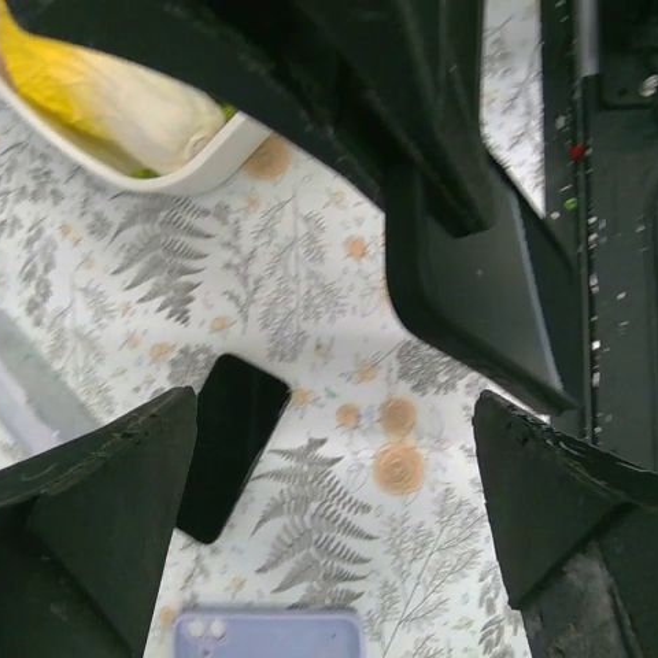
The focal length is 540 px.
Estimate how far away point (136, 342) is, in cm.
46.8
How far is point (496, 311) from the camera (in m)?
0.16
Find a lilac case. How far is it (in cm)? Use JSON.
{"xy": [206, 634], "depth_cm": 42.2}
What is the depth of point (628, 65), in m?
0.42
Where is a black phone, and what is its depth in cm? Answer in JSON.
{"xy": [243, 400], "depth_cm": 43.9}
